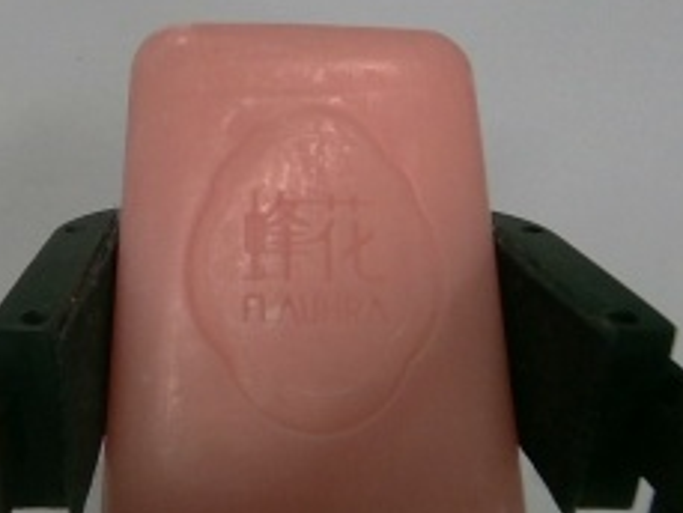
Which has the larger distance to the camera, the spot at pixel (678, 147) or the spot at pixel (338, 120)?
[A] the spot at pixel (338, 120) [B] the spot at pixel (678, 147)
[B]
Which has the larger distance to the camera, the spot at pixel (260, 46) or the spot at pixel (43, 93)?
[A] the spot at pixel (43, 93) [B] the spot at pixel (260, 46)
[A]
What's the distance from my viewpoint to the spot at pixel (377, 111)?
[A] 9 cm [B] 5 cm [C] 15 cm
[A]
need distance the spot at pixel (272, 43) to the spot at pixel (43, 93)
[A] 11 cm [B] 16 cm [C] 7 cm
[A]
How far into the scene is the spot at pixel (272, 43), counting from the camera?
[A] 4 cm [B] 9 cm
[B]
